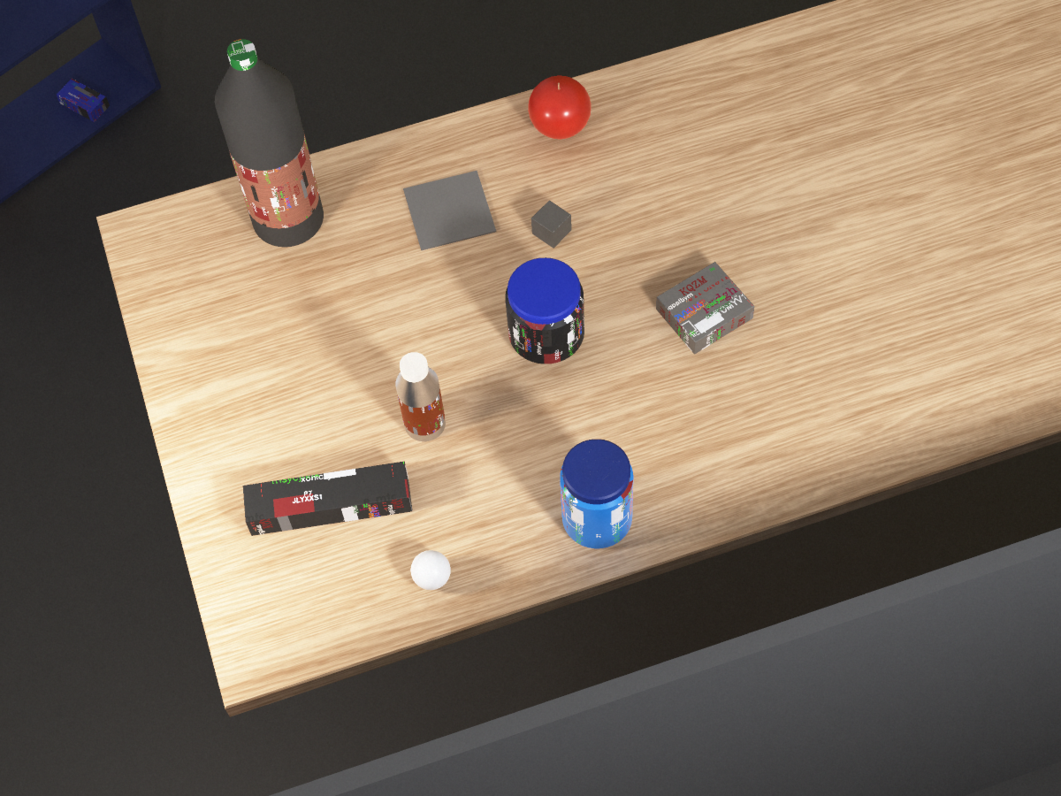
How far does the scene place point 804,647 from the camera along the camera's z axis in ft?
5.46

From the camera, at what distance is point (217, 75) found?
10.432 ft

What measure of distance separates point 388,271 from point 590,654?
794 mm

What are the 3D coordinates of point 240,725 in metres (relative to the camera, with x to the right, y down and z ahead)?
(-0.429, 0.486, 2.578)

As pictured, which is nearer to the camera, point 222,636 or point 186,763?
point 222,636

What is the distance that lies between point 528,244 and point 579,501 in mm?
414

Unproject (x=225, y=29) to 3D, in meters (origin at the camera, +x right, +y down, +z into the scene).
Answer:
(-0.568, -0.685, 3.232)

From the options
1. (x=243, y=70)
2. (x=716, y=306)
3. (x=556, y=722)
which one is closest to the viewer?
(x=556, y=722)

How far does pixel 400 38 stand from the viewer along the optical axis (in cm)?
320.5

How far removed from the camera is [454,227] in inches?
83.07

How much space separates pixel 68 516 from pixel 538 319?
1.14m

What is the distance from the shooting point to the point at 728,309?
2008 millimetres

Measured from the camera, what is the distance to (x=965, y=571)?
1.66 meters

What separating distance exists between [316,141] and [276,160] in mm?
1155

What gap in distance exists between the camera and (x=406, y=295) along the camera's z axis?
6.787ft

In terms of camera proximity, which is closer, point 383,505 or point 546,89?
point 383,505

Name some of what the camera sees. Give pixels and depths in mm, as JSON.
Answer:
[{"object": "ball", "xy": [431, 570], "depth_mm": 1851}, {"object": "jar", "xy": [597, 493], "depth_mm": 1795}]

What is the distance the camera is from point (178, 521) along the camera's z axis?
1.94 meters
